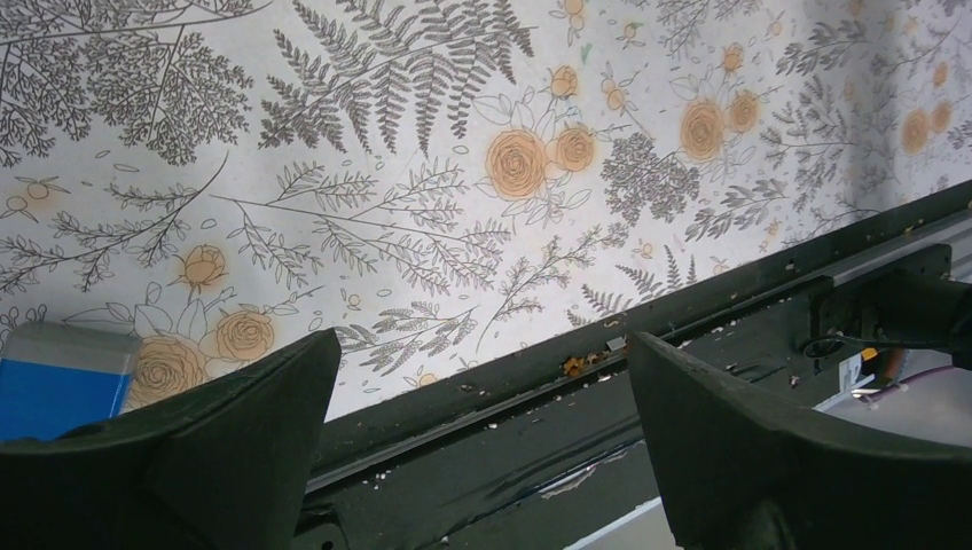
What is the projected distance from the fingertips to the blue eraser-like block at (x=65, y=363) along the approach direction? About 21 millimetres, forward only.
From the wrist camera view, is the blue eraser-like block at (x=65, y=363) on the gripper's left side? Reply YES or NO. YES
